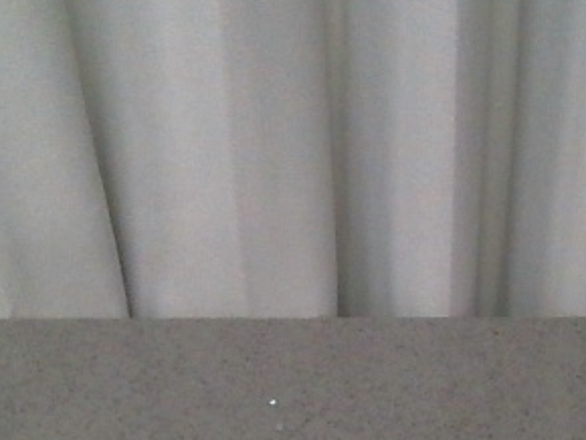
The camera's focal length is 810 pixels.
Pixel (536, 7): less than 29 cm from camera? No.
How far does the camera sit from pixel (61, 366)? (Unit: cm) The depth is 61.1 cm.
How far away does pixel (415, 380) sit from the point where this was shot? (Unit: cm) 56.7 cm.
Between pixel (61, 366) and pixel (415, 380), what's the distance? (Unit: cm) Close to 26.2 cm.
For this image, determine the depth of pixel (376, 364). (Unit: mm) The depth is 588 mm.
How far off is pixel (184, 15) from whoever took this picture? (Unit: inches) Pixel (184, 15) sits about 22.1 in away.
